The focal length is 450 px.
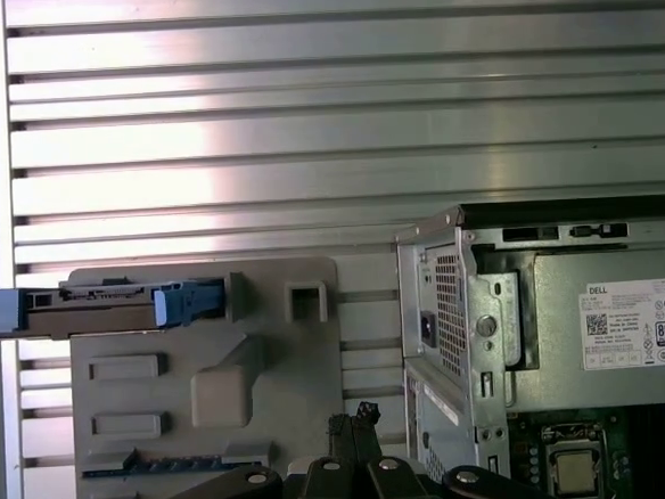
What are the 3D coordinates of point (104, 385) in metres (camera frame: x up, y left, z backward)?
(-0.110, 0.184, -0.356)

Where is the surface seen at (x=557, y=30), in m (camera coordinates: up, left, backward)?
(0.190, -0.195, -0.393)

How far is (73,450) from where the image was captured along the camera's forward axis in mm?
358

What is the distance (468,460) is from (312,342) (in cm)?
17.7

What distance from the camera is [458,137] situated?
386 mm

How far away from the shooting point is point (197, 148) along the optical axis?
377mm

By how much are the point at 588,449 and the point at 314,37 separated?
0.404m

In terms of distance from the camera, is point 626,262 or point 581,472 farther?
point 581,472

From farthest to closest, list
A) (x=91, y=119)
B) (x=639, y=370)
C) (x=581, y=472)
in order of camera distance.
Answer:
(x=91, y=119) > (x=581, y=472) > (x=639, y=370)

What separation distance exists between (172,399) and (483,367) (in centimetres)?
25.9

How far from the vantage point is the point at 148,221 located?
14.66 inches

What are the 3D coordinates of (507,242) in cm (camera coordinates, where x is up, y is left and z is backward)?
(0.3, -8.2, -21.2)

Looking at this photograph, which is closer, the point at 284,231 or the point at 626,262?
the point at 626,262

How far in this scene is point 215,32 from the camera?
0.381 meters

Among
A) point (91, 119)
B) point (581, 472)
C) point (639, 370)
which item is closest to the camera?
point (639, 370)

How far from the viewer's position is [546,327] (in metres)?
0.219

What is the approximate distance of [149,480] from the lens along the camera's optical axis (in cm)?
35.2

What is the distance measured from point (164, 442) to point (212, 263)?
0.489ft

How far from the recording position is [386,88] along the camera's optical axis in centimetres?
38.6

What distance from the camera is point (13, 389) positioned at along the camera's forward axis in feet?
1.181

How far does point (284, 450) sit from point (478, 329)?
0.742 feet

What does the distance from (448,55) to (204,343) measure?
0.317 metres
